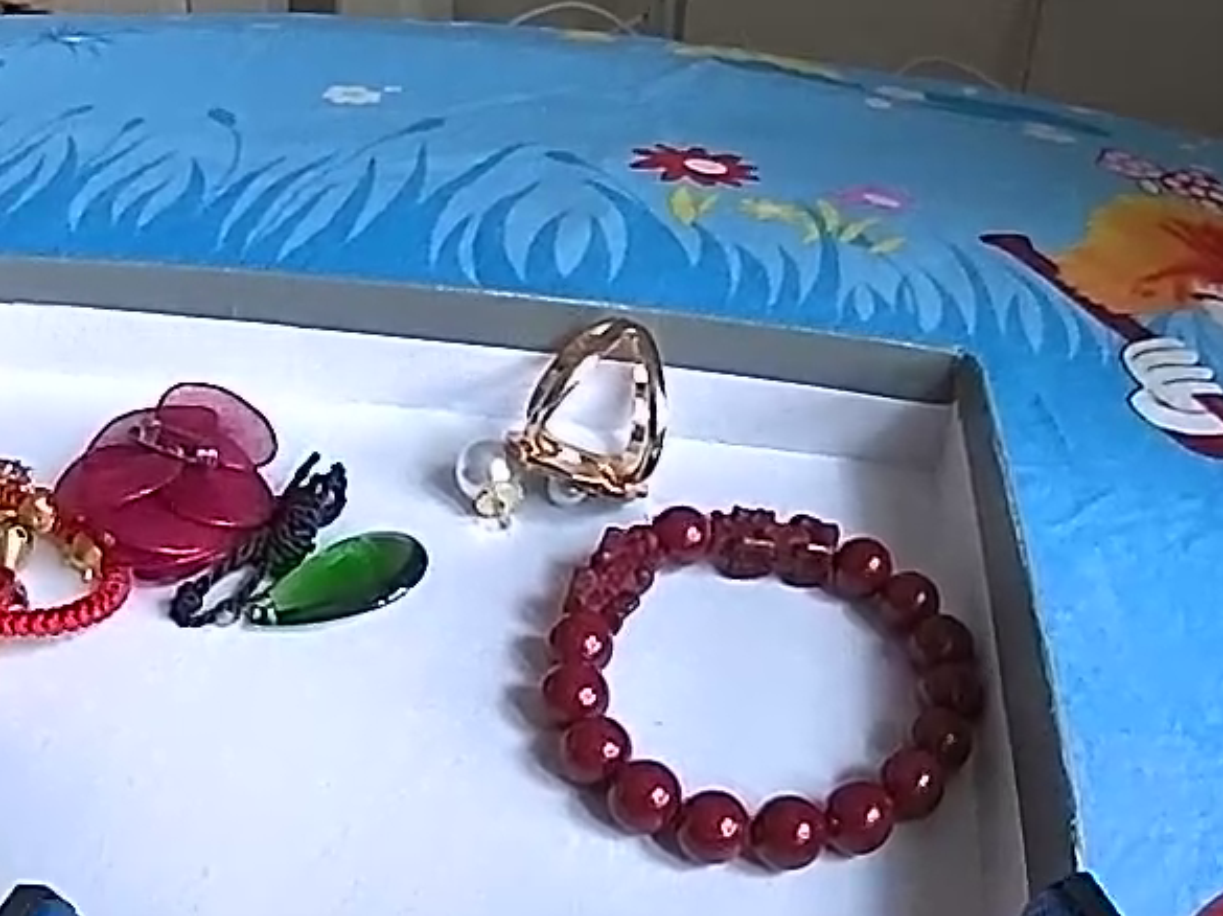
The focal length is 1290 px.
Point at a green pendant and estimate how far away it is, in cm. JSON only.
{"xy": [356, 571], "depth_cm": 23.7}
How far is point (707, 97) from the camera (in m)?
0.45
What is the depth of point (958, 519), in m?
0.25
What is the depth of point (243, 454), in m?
0.24
